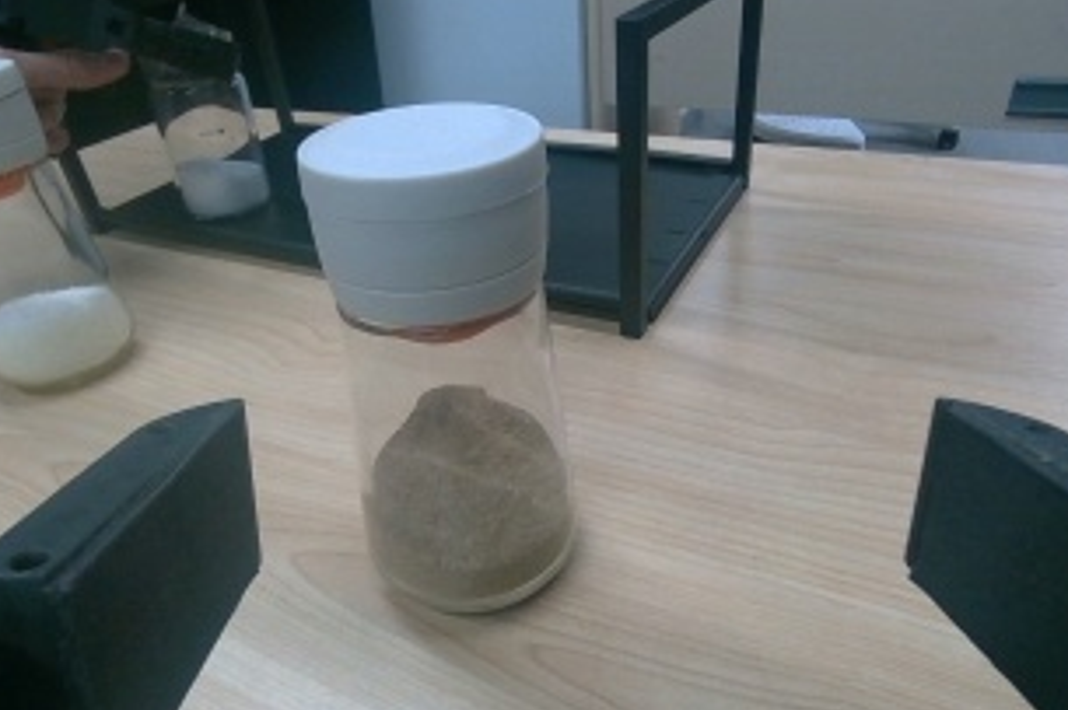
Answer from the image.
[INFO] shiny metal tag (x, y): Shiny metal tag not found
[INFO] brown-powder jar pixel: [449, 365]
